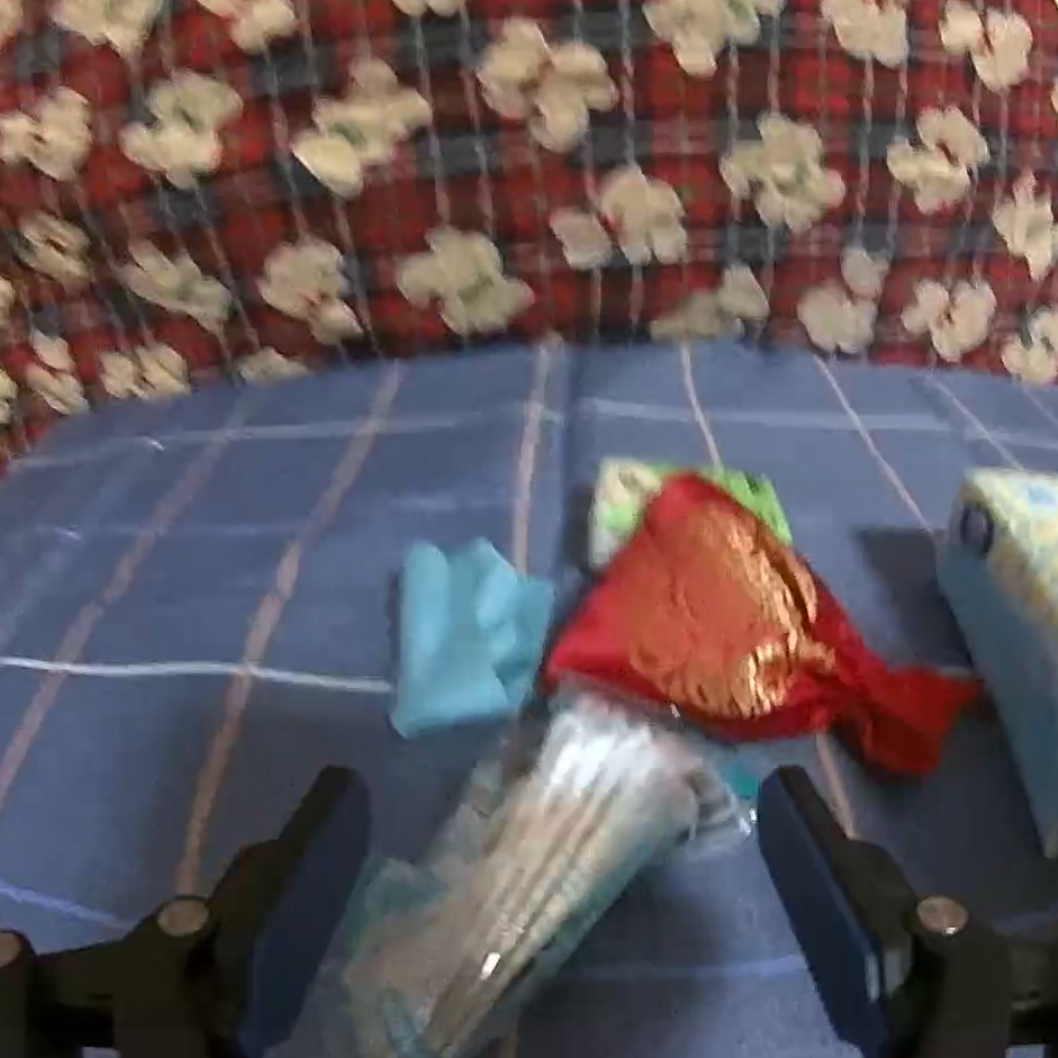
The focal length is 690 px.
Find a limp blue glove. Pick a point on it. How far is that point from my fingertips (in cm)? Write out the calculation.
Where the fingertips would meet: at (559, 780), depth: about 13.1 cm
Limp blue glove: at (463, 638), depth: about 20.0 cm
Ahead = object depth - fingertip depth = 20.0 - 13.1 = 6.9 cm
Right of the fingertips: about -2.8 cm
Down from the fingertips: about -2.4 cm
Distance = sqrt(ahead^2 + right^2 + down^2) = sqrt(6.9^2 + (-2.8)^2 + (-2.4)^2) = 7.8 cm
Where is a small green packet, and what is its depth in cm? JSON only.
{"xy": [638, 497], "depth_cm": 23.2}
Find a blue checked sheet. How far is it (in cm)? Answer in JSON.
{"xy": [132, 553], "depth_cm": 26.9}
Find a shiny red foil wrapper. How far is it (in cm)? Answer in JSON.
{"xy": [728, 632], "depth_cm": 18.4}
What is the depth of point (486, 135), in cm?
30.7
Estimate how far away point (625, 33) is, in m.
0.266
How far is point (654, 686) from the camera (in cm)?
18.3
